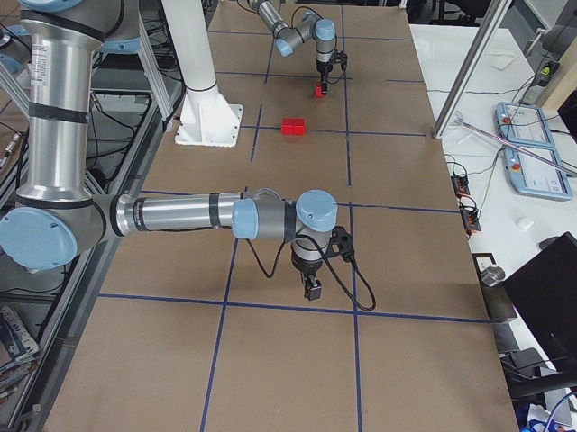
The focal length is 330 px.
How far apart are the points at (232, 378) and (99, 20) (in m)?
0.865
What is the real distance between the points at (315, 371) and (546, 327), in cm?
62.5
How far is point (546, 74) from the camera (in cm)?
161.0
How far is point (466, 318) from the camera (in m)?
0.998
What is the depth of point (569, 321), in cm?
80.5
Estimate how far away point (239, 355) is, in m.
0.939
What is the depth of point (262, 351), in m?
0.944
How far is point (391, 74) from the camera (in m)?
1.722
